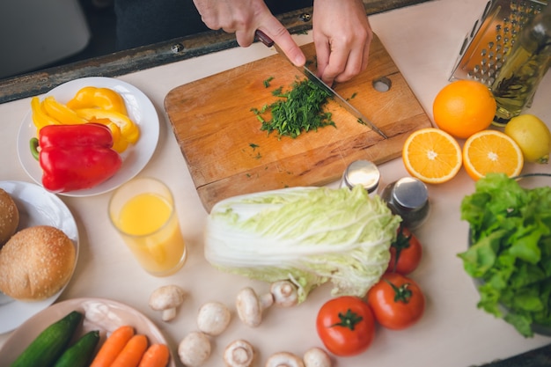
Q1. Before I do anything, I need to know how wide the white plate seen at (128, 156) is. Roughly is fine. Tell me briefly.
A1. Roughly 0.20 m.

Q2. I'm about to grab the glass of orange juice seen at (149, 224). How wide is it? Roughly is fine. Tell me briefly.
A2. It measures about 0.07 m.

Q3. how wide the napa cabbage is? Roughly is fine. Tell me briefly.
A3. It measures about 0.14 m.

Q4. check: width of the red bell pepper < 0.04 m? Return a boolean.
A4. False

